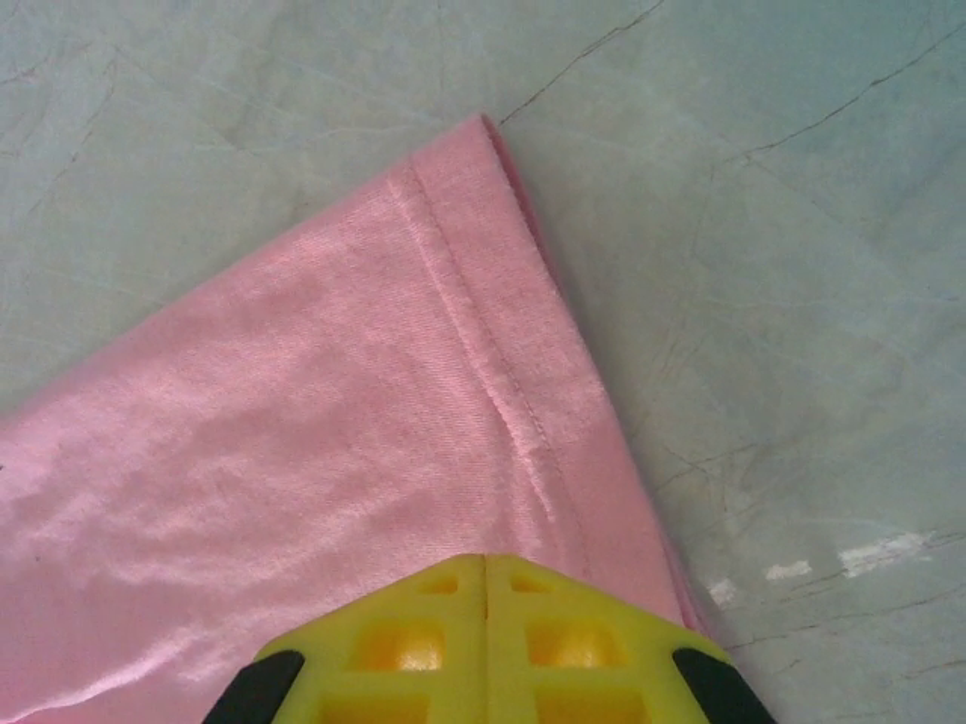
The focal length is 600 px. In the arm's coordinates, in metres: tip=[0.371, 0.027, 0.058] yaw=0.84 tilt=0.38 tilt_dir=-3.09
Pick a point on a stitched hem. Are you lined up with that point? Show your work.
Stitched hem: pixel (498, 362)
Spot straight below the gripper: (532, 489)
Error right in the image ≈ -0.006 m
Error up in the image ≈ 0.029 m
Image right, in the arm's axes = (cos(yaw), sin(yaw)) = (cos(0.84), sin(0.84)) = (0.667, 0.745)
Image up, in the arm's axes = (-sin(yaw), cos(yaw)) = (-0.745, 0.667)
Move = error right * image right + error up * image up = -0.006 * (0.667, 0.745) + 0.029 * (-0.745, 0.667) = (-0.026, 0.015) m
Goal = tip + move = (0.371, 0.027) + (-0.026, 0.015) = (0.345, 0.042) m
Distance to move = sqrt((-0.026)^2 + 0.015^2) = 0.030 m
Lined up (within 0.02 m)? 0.030 >= 0.02, so no
